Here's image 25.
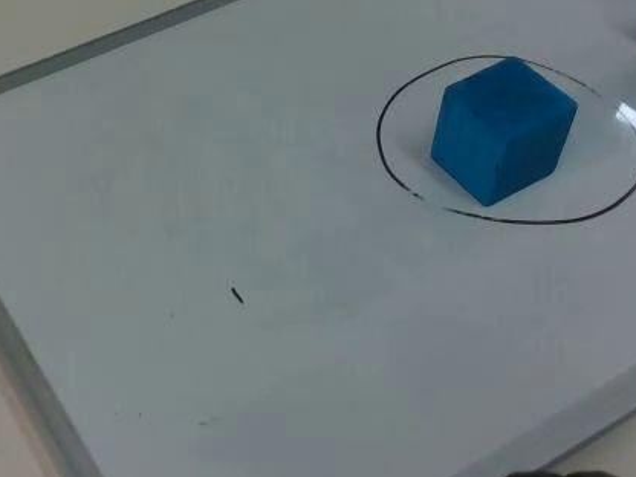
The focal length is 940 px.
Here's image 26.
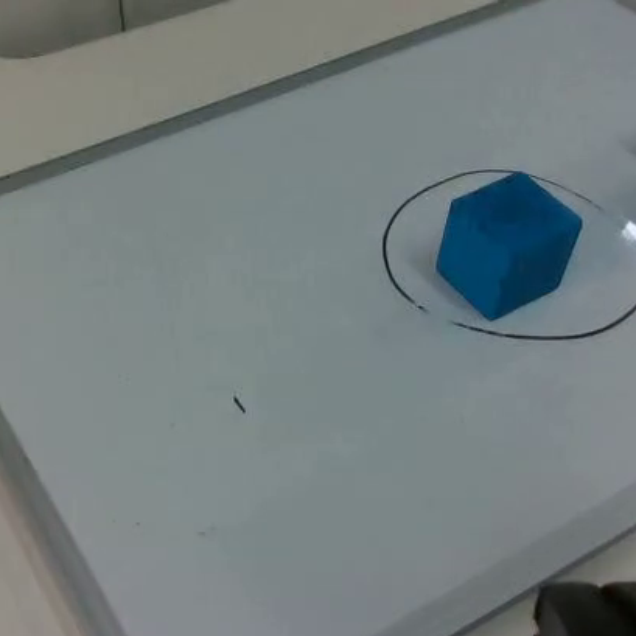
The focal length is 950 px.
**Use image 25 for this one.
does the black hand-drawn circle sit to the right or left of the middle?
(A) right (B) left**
A

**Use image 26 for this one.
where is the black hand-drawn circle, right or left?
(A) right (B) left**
A

